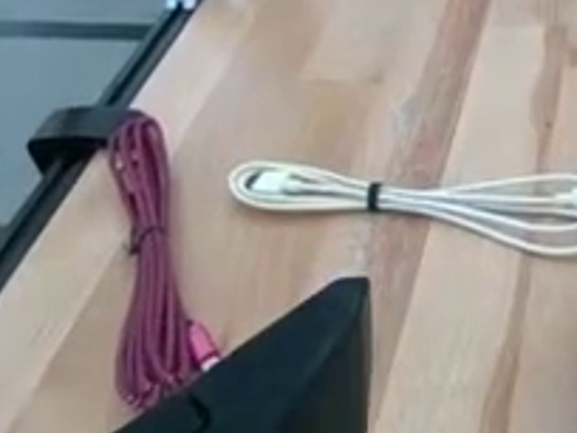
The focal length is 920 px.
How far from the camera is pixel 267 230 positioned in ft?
1.395

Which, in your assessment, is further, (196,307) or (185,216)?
(185,216)

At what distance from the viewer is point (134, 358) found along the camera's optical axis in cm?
38.0

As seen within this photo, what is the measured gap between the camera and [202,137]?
0.487 m

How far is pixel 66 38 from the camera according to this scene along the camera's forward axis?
234.2 cm

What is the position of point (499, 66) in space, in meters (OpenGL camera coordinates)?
(0.112, 0.080, -0.474)

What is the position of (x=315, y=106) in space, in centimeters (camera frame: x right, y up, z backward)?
(1.5, 5.8, -48.4)

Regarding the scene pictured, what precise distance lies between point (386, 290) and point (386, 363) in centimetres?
3.7

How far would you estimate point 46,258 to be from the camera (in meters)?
0.445

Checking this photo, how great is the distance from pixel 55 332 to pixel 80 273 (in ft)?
0.108

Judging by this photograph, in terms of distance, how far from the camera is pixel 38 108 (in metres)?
2.132

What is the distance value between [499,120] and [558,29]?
3.33 inches

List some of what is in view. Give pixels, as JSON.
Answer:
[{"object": "maroon cord", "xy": [145, 295]}, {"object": "cream cord", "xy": [422, 199]}]

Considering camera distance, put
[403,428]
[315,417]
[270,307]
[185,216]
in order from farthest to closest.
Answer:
[185,216] > [270,307] > [403,428] > [315,417]

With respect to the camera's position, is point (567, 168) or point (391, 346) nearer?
point (391, 346)

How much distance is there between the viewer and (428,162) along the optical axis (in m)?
0.433

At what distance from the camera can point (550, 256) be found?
0.374 metres

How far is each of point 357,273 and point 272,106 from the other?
13.5cm
